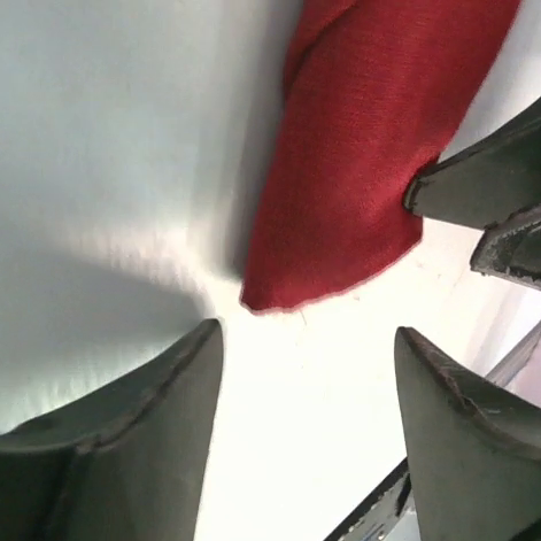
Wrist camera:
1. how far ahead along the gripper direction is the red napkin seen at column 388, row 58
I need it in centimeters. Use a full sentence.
Moving straight along its axis, the tool tip reaches the level of the red napkin seen at column 388, row 58 after 4.4 centimeters.
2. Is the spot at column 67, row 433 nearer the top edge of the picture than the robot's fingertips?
No.
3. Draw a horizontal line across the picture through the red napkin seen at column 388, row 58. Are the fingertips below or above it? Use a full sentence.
In the picture, the fingertips are below the red napkin seen at column 388, row 58.
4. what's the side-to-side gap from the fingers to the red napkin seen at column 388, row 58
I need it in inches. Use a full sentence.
Measured sideways from the fingers, the position of the red napkin seen at column 388, row 58 is 0.8 inches to the right.
